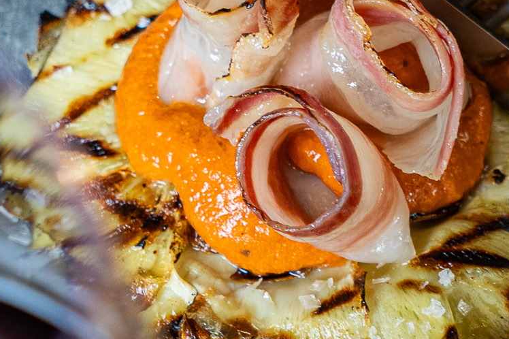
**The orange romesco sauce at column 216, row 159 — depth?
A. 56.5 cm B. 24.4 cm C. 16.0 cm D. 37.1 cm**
B

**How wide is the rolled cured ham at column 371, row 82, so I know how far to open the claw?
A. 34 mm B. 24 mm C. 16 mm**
A

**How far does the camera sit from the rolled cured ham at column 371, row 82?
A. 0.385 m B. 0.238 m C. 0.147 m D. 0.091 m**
B

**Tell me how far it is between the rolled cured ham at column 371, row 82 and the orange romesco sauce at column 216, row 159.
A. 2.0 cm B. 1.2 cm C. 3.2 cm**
C

